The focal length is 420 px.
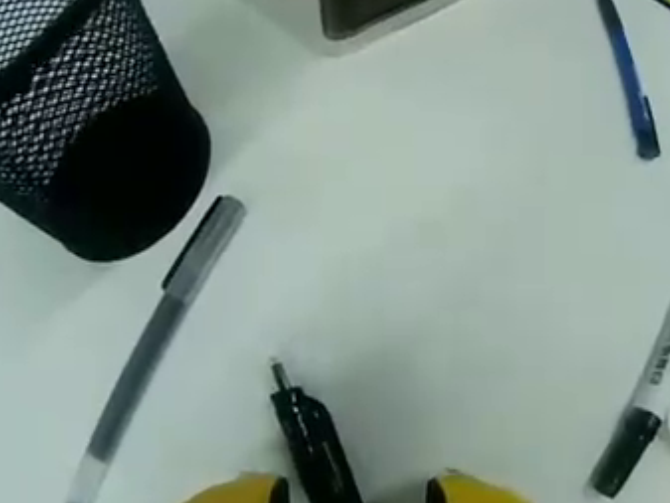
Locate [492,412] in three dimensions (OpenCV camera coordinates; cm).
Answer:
(5.1, 5.2, 12.3)

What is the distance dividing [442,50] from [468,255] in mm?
101

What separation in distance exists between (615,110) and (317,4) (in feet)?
0.48

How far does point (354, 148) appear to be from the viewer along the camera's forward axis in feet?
0.52

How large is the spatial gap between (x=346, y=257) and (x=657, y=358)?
0.407 feet

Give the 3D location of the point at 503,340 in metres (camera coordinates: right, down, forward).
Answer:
(0.057, 0.030, 0.131)

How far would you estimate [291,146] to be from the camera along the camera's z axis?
16.0 centimetres

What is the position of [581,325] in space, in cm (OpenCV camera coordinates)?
(8.9, 2.5, 13.1)

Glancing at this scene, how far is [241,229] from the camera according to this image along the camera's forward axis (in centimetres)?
14.9

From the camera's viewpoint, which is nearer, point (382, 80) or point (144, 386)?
point (144, 386)

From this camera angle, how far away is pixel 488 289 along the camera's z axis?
0.14 metres

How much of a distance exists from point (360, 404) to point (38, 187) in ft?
0.39

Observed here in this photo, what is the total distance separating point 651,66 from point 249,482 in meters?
0.28

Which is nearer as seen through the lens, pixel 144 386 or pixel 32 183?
pixel 32 183

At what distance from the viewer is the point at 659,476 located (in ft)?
0.35

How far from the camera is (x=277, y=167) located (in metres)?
0.16

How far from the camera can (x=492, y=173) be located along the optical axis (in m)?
0.15

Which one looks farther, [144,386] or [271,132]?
[271,132]

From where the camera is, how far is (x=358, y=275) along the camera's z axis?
141 millimetres

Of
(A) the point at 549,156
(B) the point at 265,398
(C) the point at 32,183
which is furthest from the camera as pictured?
(A) the point at 549,156

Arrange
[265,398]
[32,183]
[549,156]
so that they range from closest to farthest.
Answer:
[32,183]
[265,398]
[549,156]

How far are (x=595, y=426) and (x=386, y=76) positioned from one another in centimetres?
16.2

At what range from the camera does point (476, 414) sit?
124 millimetres
